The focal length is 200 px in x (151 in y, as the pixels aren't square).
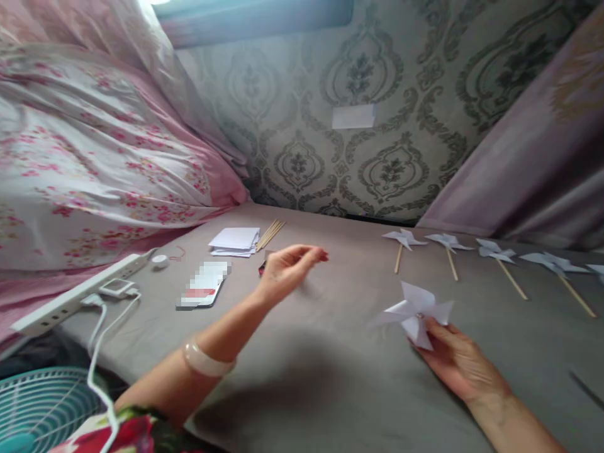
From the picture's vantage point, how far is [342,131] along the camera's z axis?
2.227ft

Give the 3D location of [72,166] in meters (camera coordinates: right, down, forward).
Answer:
(-0.532, -0.182, 0.453)

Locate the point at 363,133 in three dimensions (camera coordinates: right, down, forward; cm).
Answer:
(19.3, -39.1, 66.7)

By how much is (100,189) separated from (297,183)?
2.064 ft

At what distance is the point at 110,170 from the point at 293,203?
643 millimetres

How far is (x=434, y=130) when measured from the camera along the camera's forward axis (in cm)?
60.4

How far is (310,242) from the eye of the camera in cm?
59.0

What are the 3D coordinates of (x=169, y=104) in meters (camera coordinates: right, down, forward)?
(-0.414, -0.501, 0.628)

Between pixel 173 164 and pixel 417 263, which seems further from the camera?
pixel 173 164

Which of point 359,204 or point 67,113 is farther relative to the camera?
point 359,204

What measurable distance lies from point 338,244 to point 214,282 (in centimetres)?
34.7

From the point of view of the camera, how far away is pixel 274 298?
0.829 ft

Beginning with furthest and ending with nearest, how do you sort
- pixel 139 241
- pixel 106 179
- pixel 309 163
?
pixel 309 163 → pixel 139 241 → pixel 106 179

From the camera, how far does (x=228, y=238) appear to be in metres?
0.58

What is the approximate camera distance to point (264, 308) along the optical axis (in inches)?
10.06

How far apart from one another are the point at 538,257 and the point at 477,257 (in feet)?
0.54

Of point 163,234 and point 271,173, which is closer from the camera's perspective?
point 163,234

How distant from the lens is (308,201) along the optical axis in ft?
3.05

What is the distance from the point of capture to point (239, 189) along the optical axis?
2.705ft

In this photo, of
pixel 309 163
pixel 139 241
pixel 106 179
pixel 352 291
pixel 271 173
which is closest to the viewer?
pixel 352 291

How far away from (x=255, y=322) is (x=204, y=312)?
176 mm

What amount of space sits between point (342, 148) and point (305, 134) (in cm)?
15.0

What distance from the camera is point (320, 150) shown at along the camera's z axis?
2.462 feet
